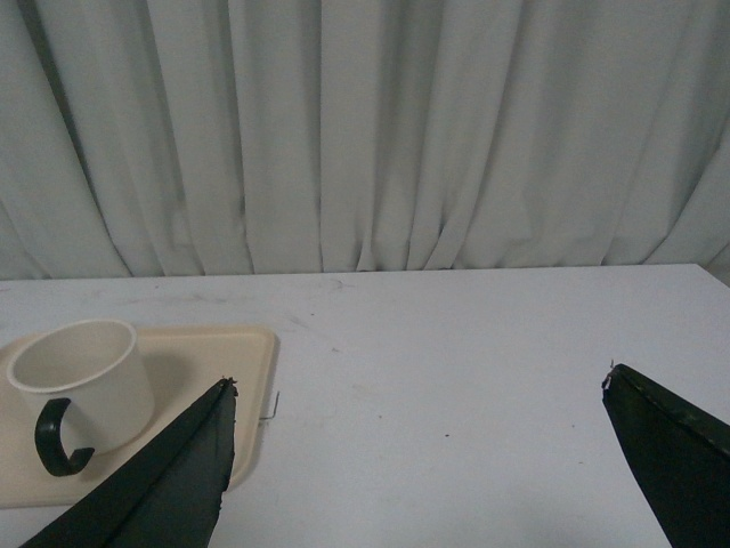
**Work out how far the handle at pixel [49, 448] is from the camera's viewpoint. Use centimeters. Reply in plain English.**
Looking through the camera, the handle at pixel [49, 448] is about 31.6 cm away.

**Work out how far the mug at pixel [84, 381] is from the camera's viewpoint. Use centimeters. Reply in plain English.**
Looking through the camera, the mug at pixel [84, 381] is about 34.6 cm away.

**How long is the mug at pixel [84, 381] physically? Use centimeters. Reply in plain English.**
End to end, the mug at pixel [84, 381] spans about 11.8 cm.

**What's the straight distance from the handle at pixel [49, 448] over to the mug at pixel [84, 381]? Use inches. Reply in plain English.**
The distance separating the handle at pixel [49, 448] and the mug at pixel [84, 381] is roughly 2.0 in.

